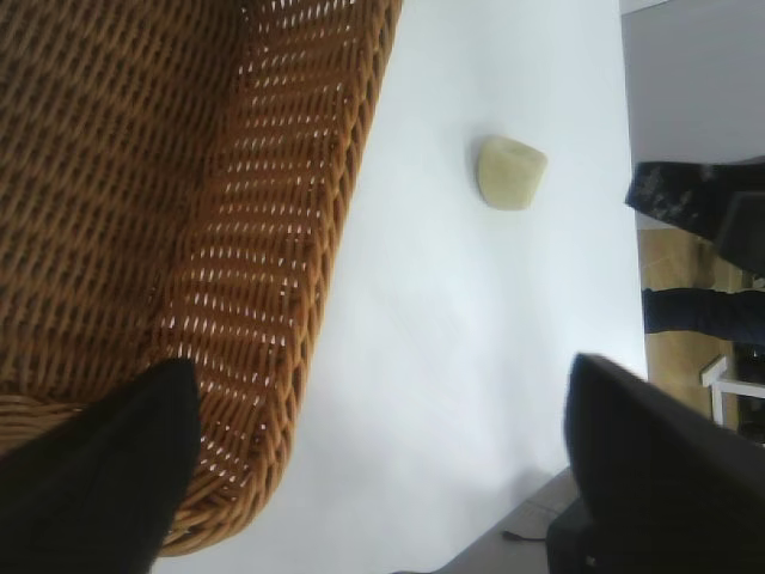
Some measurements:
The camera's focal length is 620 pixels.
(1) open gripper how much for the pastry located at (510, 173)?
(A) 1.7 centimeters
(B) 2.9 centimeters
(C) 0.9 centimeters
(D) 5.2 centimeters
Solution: (D) 5.2 centimeters
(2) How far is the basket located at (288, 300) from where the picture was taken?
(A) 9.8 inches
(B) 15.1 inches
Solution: (A) 9.8 inches
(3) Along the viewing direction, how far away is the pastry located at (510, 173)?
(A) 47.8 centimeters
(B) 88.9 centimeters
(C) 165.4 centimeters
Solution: (A) 47.8 centimeters
